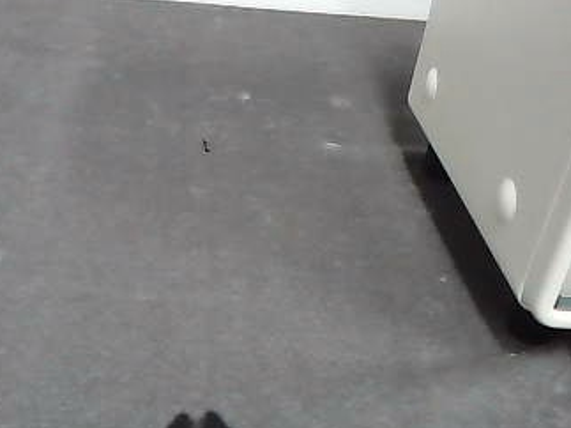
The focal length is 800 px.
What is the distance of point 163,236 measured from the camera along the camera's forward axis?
0.384 metres

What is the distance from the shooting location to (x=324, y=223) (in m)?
0.415

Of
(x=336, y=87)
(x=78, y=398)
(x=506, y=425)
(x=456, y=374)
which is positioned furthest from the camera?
(x=336, y=87)

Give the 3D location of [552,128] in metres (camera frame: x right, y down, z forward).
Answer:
(0.098, -0.032, 0.313)

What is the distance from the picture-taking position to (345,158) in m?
0.484

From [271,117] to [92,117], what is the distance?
4.51 inches

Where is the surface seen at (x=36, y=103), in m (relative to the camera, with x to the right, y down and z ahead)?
(-0.156, -0.070, 0.493)

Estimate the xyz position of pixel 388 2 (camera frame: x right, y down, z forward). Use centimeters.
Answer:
(9.0, -18.7, 73.6)

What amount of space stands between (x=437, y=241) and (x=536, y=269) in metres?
0.100

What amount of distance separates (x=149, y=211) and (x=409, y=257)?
130 mm

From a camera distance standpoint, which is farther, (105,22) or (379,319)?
(105,22)

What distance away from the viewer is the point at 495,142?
1.184 ft

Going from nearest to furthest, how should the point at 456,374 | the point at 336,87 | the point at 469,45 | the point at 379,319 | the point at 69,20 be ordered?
1. the point at 456,374
2. the point at 379,319
3. the point at 469,45
4. the point at 336,87
5. the point at 69,20

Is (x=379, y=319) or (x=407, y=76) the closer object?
(x=379, y=319)

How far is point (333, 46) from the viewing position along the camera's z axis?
2.140 feet

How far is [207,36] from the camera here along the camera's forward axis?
2.094 ft

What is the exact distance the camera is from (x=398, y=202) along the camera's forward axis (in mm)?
445

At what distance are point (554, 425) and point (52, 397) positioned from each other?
0.187 m

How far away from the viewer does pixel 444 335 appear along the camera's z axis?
350 mm

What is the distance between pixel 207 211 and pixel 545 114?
16.9cm

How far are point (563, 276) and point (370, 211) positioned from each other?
5.40 inches

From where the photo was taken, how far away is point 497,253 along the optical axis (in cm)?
34.9

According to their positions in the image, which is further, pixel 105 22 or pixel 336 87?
pixel 105 22
